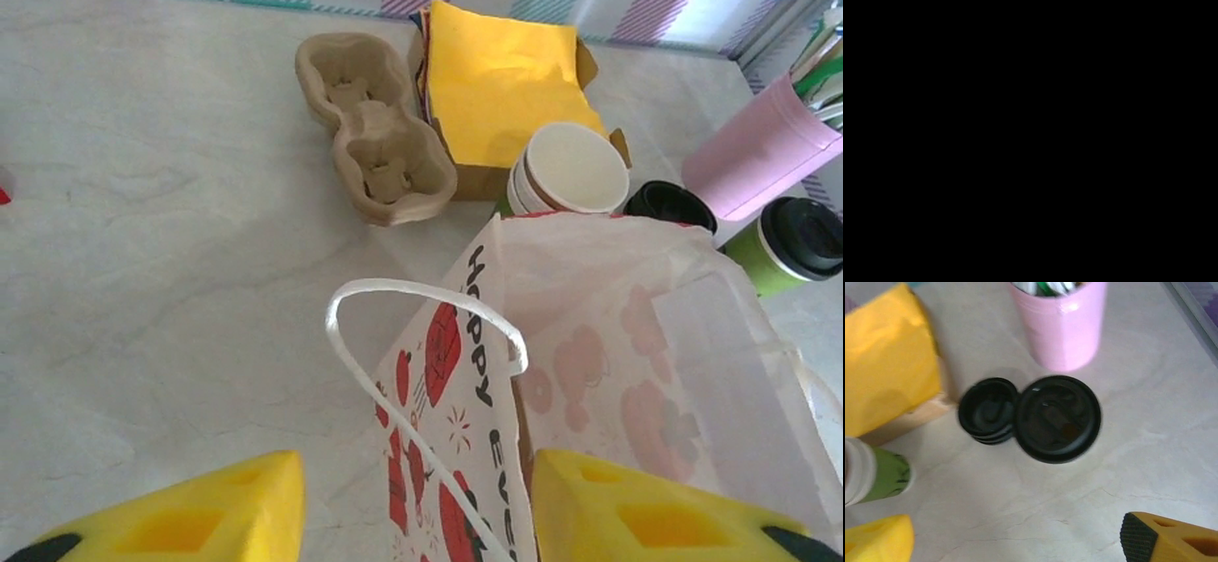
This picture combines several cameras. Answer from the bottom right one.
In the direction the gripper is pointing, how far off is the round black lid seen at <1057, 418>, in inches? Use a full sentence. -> For the fingertips to be even with the round black lid seen at <1057, 418>, the arm must advance 6 inches.
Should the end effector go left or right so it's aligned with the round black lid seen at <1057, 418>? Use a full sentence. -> Horizontally, the round black lid seen at <1057, 418> is offset from the gripper to the right.
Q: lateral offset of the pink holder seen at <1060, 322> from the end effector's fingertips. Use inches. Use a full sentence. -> Measured left/right from the fingertips, the pink holder seen at <1060, 322> sits 2 inches to the right.
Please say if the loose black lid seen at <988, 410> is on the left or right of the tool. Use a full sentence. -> Relative to my fingers, the loose black lid seen at <988, 410> is on my left.
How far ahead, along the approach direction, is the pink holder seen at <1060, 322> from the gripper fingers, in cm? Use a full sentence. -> Counting only the direction the gripper points, the pink holder seen at <1060, 322> is ahead of the jaw tips by 20 centimeters.
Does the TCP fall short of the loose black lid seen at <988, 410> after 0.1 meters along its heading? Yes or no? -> yes
